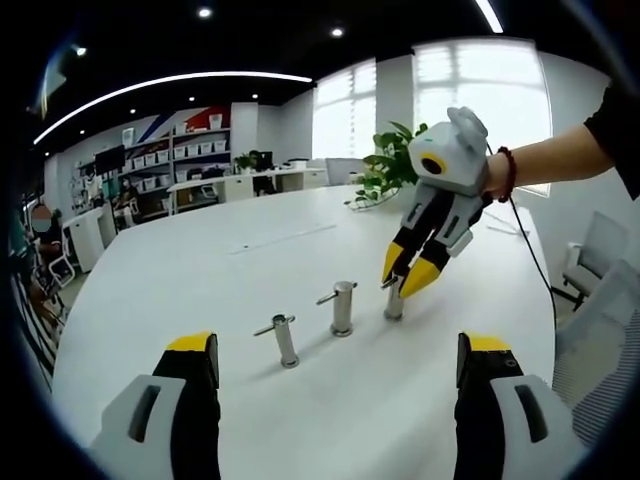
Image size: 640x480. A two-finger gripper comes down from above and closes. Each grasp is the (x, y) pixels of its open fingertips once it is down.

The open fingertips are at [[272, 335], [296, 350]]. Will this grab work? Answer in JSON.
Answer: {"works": true}

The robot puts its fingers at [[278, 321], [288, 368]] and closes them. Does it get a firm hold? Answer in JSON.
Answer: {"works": true}

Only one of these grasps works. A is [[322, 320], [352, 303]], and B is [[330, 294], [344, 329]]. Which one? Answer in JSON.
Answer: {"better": "B", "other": "too_narrow"}

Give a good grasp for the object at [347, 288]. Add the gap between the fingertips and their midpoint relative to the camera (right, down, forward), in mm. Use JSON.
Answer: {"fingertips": [[307, 329], [362, 295]], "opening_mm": 82, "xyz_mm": [6, 72, 215]}

